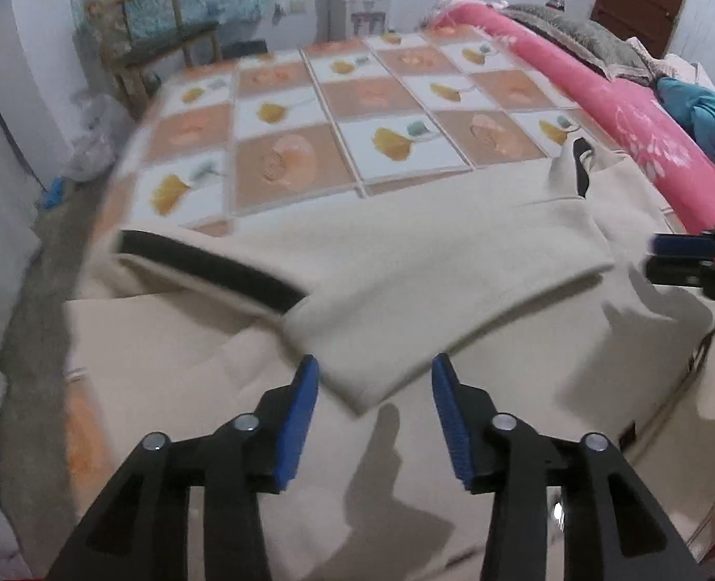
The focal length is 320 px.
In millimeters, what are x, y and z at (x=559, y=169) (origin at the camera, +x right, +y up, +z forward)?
(151, 91, 193)

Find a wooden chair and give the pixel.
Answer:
(149,40)

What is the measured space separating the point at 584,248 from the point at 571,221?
22 mm

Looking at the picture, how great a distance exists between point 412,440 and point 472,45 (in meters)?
0.533

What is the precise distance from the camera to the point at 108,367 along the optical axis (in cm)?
13.8

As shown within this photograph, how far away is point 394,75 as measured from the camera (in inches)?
13.17

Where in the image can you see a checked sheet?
(321,108)

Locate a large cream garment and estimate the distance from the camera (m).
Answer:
(426, 264), 0.154 m

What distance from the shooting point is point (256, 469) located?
65mm

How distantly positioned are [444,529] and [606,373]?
129 mm

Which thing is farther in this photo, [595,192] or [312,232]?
[595,192]

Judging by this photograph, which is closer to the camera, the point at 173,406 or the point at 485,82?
the point at 173,406

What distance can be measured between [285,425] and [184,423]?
8.5 centimetres

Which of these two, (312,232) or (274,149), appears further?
(274,149)

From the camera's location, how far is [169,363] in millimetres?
144

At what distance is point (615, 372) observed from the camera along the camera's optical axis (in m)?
0.145

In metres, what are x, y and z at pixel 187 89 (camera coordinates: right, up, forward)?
(-0.237, 0.271, 0.327)

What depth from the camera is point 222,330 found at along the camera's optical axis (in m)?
0.155

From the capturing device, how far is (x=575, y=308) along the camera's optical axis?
16.4 centimetres

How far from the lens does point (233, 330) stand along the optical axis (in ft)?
0.508
